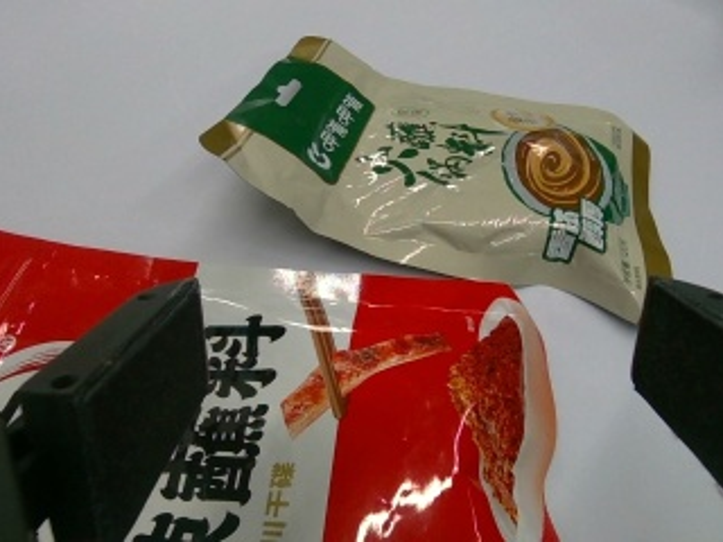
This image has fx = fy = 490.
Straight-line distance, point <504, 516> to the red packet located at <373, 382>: 5 cm.
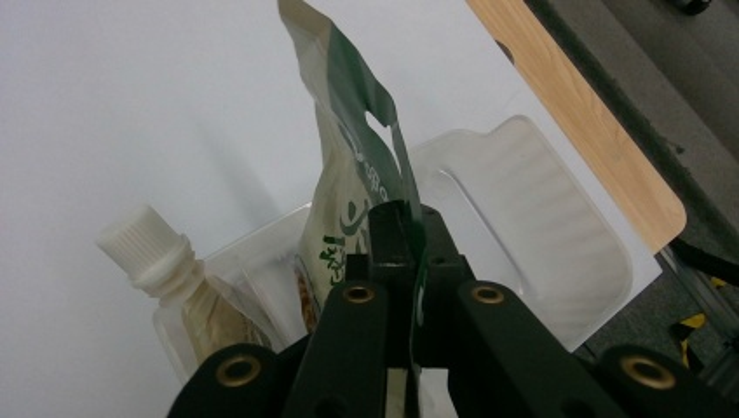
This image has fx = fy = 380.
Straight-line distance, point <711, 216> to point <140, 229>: 153 cm.
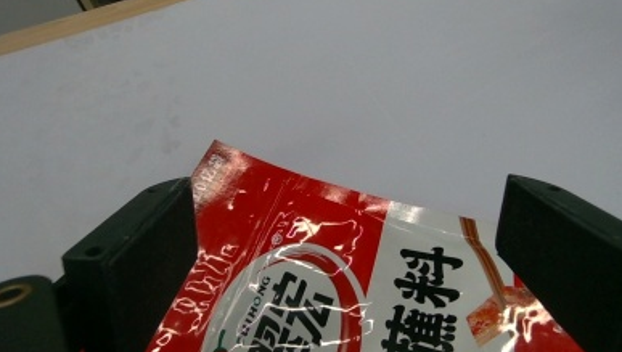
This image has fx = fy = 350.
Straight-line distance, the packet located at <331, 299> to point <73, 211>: 16 cm.
